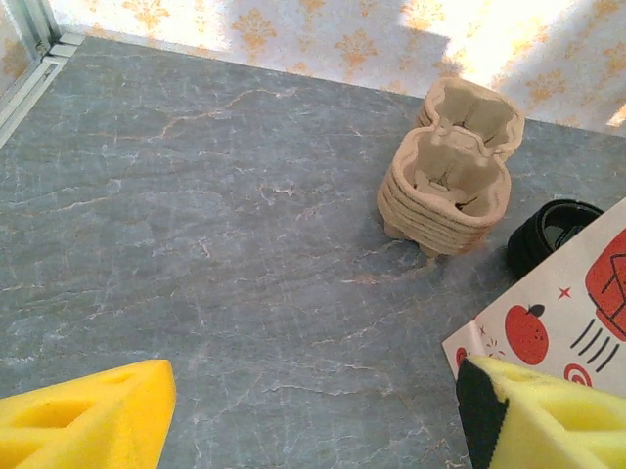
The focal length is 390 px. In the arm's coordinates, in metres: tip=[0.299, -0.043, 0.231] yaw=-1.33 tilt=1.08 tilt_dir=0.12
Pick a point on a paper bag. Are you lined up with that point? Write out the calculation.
Paper bag: at (558, 324)
Going straight down, the gripper lands at: (254, 462)
Offset right in the image ≈ 0.156 m
Offset up in the image ≈ 0.056 m
Image right, in the arm's axes = (cos(yaw), sin(yaw)) = (cos(-1.33), sin(-1.33)) = (0.238, -0.971)
Image up, in the arm's axes = (-sin(yaw), cos(yaw)) = (0.971, 0.238)
Move = offset right * image right + offset up * image up = 0.156 * (0.238, -0.971) + 0.056 * (0.971, 0.238) = (0.092, -0.138) m
Goal = tip + move = (0.299, -0.043) + (0.092, -0.138) = (0.391, -0.181) m
Distance to move = sqrt(0.092^2 + (-0.138)^2) = 0.166 m
Lined up (within 0.02 m)? 0.166 >= 0.02, so no
